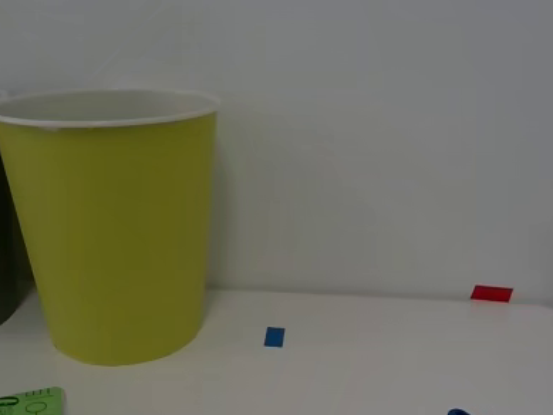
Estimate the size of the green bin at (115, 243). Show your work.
Real span ≈ 28.5 cm
Edge pixels: (99, 89), (106, 366)
Span in the image = √((106 - 99)² + (366 - 89)²) = 277 px
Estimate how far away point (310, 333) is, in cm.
58.3
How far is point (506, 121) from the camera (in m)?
0.565
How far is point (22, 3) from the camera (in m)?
0.560
